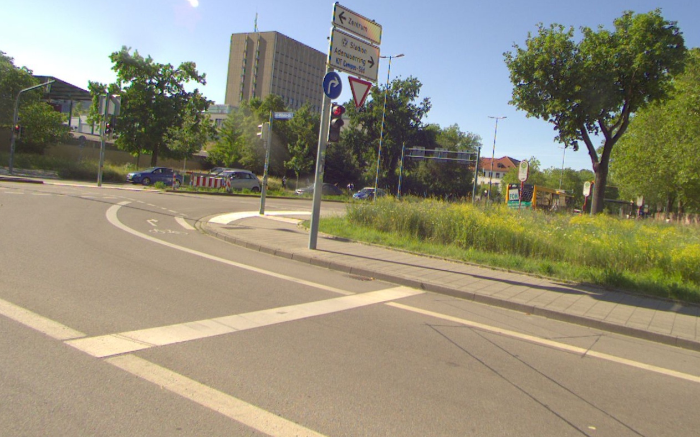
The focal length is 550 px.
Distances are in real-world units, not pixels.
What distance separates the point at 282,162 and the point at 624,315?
63.5 metres

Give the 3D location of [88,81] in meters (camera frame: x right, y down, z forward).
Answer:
(-24.18, -12.29, 51.45)

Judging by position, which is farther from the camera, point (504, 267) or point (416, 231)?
point (416, 231)

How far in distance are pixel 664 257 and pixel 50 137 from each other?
53.2 m

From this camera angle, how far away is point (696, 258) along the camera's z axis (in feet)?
37.0

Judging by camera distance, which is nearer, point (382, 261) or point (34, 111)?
point (382, 261)

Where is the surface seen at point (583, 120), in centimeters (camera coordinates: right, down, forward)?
(1129, -455, 2574)

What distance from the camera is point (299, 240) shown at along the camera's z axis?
44.8 ft

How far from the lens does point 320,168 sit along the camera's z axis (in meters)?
79.8

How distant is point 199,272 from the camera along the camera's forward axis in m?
8.74

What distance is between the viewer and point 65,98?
261 ft

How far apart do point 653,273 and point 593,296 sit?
236 cm

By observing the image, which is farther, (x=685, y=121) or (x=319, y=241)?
(x=685, y=121)

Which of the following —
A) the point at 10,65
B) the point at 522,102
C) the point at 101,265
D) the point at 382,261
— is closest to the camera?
the point at 101,265

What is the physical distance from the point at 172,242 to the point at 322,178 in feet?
222

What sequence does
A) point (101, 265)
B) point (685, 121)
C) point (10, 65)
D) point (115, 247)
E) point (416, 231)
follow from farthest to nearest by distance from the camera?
point (10, 65)
point (685, 121)
point (416, 231)
point (115, 247)
point (101, 265)

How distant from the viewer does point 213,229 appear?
1444cm

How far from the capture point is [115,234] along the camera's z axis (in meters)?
11.9

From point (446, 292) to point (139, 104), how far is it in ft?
157

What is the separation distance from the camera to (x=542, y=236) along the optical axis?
1361 cm

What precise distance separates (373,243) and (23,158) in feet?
137

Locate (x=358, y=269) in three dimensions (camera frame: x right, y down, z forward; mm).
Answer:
(180, 935, 10489)

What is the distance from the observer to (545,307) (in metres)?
8.69
